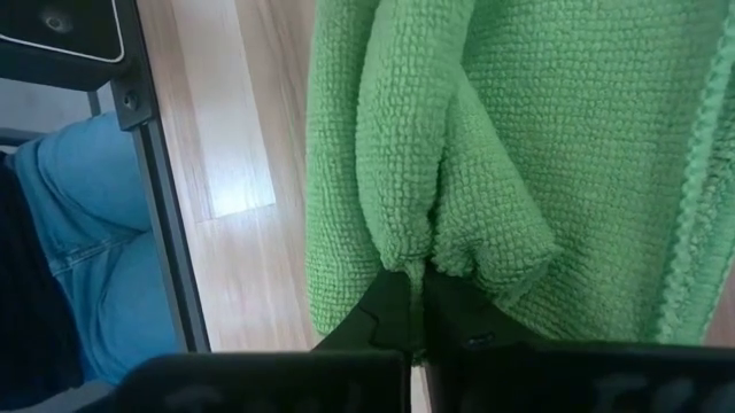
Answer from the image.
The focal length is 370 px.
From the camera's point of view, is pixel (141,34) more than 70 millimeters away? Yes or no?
yes
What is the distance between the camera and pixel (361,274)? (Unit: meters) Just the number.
0.109
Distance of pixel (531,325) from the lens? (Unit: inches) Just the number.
4.1
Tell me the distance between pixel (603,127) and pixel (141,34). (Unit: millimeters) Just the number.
164
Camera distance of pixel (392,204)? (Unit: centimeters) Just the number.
9.7
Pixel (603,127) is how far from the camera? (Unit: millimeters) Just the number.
96
